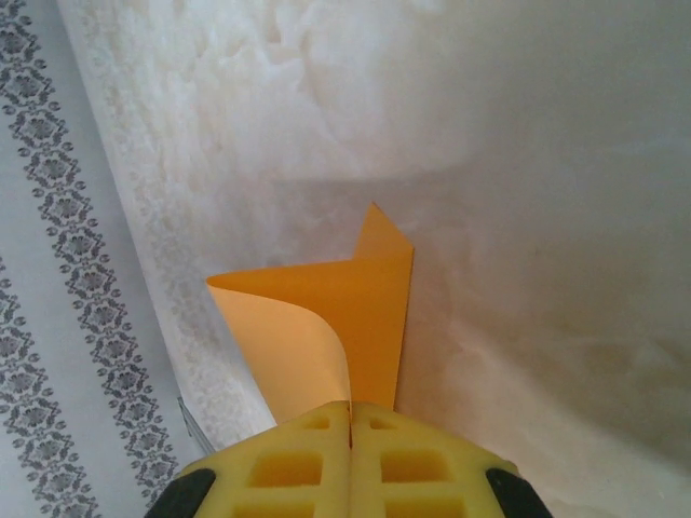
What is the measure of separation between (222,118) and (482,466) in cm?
18.8

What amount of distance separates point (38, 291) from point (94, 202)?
0.16m

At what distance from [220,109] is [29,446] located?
2.311 feet

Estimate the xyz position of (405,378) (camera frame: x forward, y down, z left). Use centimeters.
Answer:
(13.9, 3.8, -2.0)

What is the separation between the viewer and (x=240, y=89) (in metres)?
0.18

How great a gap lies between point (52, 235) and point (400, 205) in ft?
2.29

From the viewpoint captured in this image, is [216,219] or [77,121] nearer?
[216,219]

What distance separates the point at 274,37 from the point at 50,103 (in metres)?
0.66

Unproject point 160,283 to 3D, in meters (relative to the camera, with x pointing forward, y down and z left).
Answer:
(0.532, 0.025, 0.233)

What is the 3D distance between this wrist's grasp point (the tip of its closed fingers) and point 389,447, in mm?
24

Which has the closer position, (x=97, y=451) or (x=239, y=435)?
(x=239, y=435)

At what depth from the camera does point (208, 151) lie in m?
0.23

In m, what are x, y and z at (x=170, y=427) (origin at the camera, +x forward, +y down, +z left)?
(0.756, 0.295, 0.315)

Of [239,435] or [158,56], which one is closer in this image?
[158,56]

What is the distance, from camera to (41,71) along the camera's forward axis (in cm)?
62.1

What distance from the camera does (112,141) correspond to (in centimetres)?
51.8

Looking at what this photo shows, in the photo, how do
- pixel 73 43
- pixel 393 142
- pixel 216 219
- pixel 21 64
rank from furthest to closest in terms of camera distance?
pixel 21 64
pixel 73 43
pixel 216 219
pixel 393 142

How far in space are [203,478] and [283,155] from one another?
126mm

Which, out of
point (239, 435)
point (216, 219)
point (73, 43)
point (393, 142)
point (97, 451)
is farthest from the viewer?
point (97, 451)

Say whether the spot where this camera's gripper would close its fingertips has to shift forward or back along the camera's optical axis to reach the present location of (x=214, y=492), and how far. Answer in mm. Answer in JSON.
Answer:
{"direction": "back", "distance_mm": 35}

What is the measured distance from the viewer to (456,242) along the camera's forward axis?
0.339 ft

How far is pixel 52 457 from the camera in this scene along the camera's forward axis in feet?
2.16

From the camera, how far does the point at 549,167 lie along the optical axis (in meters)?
0.08

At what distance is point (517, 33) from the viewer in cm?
7.6

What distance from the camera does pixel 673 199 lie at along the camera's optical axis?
0.210 feet

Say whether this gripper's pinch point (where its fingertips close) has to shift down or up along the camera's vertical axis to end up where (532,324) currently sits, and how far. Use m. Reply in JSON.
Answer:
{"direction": "up", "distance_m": 0.022}

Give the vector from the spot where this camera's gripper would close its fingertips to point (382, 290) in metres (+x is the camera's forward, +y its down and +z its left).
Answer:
(0.025, -0.028, -0.010)
